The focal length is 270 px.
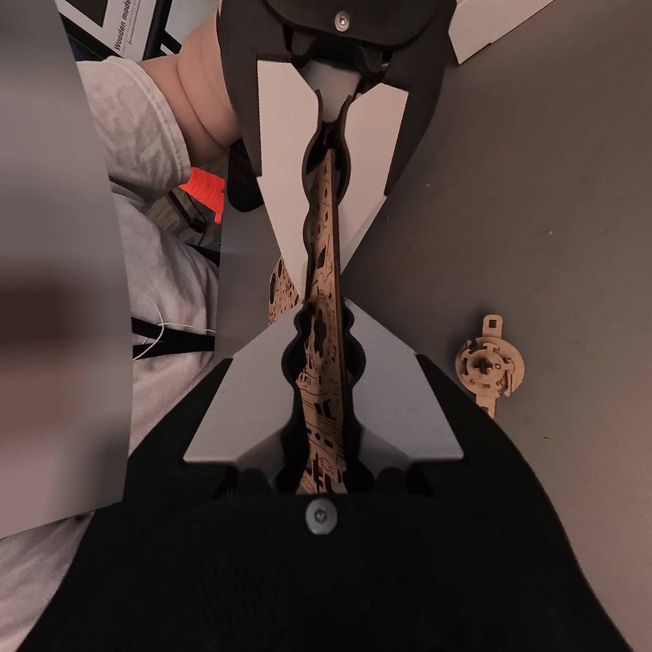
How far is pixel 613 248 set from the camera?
12.5 cm

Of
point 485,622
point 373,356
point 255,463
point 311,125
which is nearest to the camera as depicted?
point 485,622

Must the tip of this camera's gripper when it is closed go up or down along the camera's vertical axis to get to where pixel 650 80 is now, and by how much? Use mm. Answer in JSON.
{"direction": "up", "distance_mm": 99}

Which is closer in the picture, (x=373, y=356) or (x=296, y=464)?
(x=373, y=356)

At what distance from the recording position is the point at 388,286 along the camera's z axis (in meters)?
0.199

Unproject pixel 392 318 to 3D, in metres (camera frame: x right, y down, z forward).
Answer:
(0.047, -0.006, 0.193)

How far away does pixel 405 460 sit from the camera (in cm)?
6.4

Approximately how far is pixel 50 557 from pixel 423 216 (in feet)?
1.239

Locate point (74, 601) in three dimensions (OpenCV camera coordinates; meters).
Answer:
(-0.040, 0.044, 0.044)

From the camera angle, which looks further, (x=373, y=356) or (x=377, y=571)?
(x=373, y=356)

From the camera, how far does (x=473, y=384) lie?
140 mm

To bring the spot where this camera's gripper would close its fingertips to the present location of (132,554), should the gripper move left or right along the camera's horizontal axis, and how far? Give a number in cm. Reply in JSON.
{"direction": "left", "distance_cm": 3.1}

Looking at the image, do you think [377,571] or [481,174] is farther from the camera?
[481,174]

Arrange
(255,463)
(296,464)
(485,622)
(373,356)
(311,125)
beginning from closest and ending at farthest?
1. (485,622)
2. (255,463)
3. (373,356)
4. (311,125)
5. (296,464)

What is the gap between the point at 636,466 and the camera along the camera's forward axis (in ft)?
0.367

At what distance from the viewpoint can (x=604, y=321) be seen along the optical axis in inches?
4.87

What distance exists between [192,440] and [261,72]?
0.136 m

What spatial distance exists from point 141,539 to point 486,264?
18.4 centimetres

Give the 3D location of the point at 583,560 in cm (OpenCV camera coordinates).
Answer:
(11.1, 10.1, 11.8)

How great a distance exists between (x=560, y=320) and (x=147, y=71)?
1.385 ft

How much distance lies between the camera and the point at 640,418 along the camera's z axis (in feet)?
0.370

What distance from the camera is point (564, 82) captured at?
0.478ft

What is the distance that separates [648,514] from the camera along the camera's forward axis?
0.108 m

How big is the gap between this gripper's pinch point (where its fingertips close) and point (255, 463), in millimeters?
100

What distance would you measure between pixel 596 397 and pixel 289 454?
139 mm

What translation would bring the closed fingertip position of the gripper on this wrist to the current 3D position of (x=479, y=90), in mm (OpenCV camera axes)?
(100, -137, 22)

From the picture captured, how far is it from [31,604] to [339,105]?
37.1 cm
